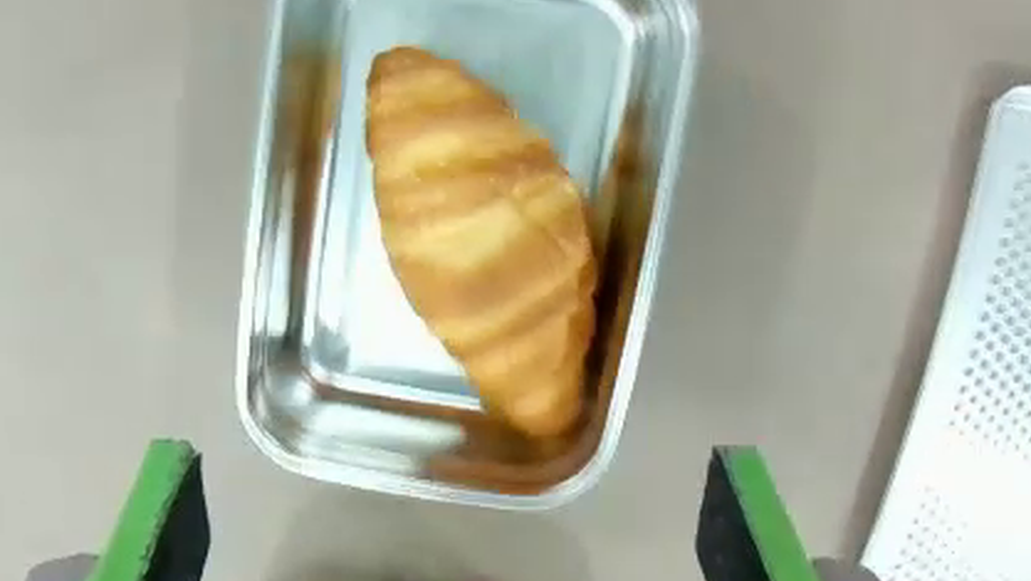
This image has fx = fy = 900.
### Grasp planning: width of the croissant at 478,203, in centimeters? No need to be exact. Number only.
6

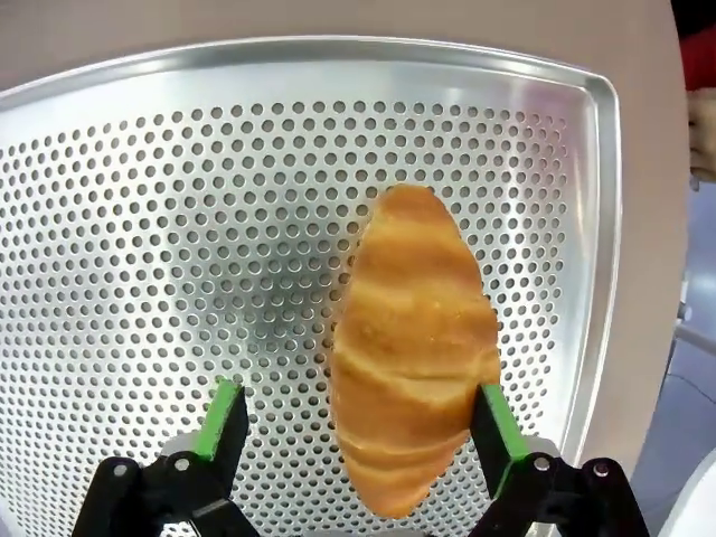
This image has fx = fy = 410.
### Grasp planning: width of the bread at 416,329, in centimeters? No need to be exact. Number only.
6

